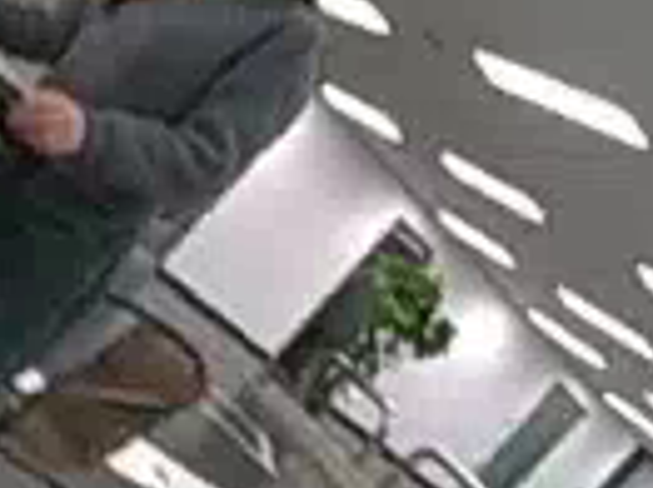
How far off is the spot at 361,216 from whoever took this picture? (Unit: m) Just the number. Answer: 7.10
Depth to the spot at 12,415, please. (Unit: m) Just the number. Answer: 1.93
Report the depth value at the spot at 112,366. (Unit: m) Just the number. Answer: 2.13
